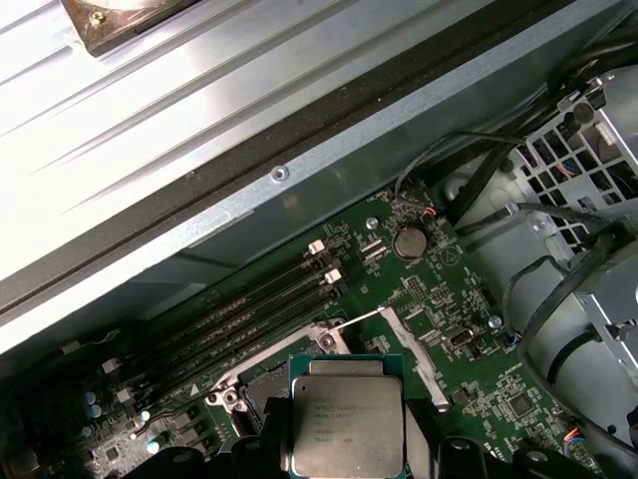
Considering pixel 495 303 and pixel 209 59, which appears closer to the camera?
pixel 495 303

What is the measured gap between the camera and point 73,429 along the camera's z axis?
0.834ft

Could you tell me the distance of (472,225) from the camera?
274 mm

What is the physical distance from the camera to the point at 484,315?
0.253 meters

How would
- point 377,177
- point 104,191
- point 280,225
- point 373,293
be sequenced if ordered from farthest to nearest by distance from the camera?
1. point 104,191
2. point 373,293
3. point 377,177
4. point 280,225

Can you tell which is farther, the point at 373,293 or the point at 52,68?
the point at 52,68

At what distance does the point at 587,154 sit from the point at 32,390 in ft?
1.177

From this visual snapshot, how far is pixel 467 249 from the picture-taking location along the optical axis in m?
0.272

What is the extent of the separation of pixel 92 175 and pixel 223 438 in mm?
207

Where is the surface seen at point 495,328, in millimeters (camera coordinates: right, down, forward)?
(113, 54, 252)

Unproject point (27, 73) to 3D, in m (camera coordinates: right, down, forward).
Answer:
(-0.221, -0.130, 0.295)

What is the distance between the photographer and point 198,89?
292 mm

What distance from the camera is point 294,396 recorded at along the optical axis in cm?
14.3

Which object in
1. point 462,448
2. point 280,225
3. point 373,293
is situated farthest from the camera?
point 373,293

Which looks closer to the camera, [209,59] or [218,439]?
[218,439]

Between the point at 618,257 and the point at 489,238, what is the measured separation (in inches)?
3.85

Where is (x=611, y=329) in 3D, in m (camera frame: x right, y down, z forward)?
(0.130, 0.038, 0.173)

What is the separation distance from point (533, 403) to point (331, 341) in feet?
0.438

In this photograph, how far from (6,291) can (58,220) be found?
0.197 meters

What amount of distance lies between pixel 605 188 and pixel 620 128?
3.6 centimetres

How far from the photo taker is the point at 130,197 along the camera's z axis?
0.284m

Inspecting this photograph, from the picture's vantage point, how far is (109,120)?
29.0 cm

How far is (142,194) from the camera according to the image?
28.4cm
